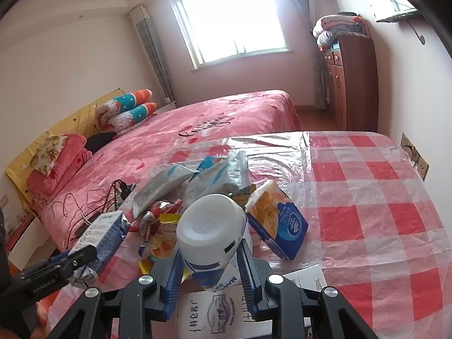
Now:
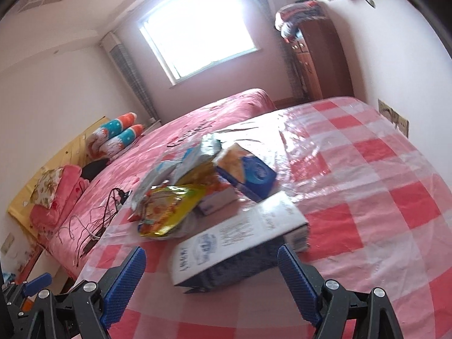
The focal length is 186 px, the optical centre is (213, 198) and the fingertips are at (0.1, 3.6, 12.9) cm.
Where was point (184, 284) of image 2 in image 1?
out of view
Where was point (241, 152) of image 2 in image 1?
[277, 195]
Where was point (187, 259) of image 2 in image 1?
[199, 319]
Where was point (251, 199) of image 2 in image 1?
[275, 254]
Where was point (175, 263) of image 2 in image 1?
[184, 317]
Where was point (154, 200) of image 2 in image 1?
[164, 232]
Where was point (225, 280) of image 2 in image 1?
out of view
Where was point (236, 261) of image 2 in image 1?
out of view
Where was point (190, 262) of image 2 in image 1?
[203, 325]
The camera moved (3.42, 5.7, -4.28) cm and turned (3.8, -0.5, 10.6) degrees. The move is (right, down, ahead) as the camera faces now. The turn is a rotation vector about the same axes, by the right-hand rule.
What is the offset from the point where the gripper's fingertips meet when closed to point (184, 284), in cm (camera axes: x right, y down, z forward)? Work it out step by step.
Same point in image 1: out of view, so can't triangulate
Depth ≈ 15.5 cm
Right of the camera ≈ -2.7 cm
Down from the camera ≈ 7.8 cm
From the fingertips = (right, down, depth) - fingertips = (-2.7, 7.8, 15.5) - (0.1, 3.6, 12.9) = (-2.8, 4.2, 2.6) cm
Between the fingers? no
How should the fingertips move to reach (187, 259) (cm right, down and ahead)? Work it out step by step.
Same point in image 1: (199, 319)
Lens distortion: too large to triangulate
Depth ≈ 17.3 cm
Right of the camera ≈ -2.6 cm
Down from the camera ≈ 6.0 cm
From the fingertips = (right, down, depth) - fingertips = (-2.6, 6.0, 17.3) - (0.1, 3.6, 12.9) = (-2.7, 2.4, 4.4) cm
Between the fingers? no
